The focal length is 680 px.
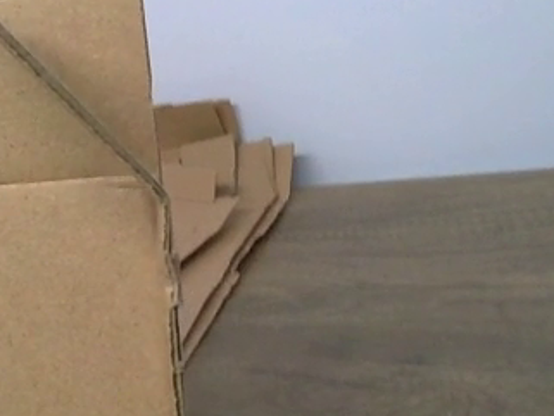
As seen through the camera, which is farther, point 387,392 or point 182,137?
point 182,137

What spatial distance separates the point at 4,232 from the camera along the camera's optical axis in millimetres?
116

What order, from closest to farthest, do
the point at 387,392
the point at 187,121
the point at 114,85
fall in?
the point at 114,85, the point at 387,392, the point at 187,121

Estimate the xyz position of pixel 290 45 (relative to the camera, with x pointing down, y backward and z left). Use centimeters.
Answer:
(-14.0, -59.8, -1.0)

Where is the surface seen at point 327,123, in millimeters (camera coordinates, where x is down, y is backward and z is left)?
(-75, -623, -42)

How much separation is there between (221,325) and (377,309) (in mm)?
98

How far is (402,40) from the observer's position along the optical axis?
1.882ft

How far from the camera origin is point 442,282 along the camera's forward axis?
441 millimetres

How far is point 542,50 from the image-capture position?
21.79 inches

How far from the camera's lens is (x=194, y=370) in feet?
1.305

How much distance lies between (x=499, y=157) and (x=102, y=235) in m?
0.530

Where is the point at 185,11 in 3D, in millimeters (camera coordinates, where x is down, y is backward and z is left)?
(-176, -606, 83)

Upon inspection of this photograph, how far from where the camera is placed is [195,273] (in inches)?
18.99

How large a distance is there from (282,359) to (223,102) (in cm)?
30.4

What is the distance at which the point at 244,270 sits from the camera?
0.498m

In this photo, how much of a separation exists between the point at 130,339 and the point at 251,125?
534mm

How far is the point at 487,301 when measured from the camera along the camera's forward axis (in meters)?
0.413

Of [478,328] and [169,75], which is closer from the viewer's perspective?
[478,328]

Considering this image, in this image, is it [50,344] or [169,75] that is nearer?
[50,344]

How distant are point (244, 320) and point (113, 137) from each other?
13.23 inches

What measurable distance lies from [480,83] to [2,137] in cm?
51.3

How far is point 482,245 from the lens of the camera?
0.472 m

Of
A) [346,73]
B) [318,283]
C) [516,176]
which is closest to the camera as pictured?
[318,283]
